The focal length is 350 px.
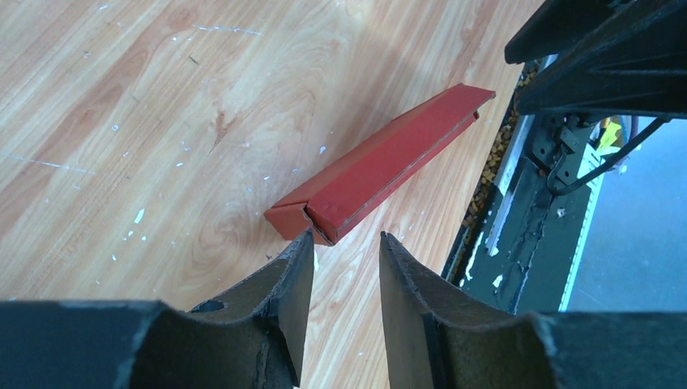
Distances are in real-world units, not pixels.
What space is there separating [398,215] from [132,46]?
21.4cm

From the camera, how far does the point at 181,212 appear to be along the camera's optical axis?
215mm

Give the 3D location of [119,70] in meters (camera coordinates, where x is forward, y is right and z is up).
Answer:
(0.209, -0.139, 0.077)

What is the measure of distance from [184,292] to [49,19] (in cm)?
17.4

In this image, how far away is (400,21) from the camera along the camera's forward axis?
0.302 m

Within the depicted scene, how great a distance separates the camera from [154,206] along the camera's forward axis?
209 mm

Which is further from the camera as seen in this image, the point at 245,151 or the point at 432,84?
the point at 432,84

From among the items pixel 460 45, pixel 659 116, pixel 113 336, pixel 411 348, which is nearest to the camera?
pixel 113 336

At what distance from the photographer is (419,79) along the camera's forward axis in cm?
30.4

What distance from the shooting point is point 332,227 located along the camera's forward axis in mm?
155

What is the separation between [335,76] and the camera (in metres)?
0.270

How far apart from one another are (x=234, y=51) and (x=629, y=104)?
234 millimetres

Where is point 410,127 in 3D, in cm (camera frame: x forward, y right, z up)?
(18.9, 3.3, 3.8)

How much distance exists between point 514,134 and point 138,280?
1.126 ft

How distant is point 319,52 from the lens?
266mm

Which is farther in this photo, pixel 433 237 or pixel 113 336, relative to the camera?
pixel 433 237

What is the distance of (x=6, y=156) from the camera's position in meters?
0.183
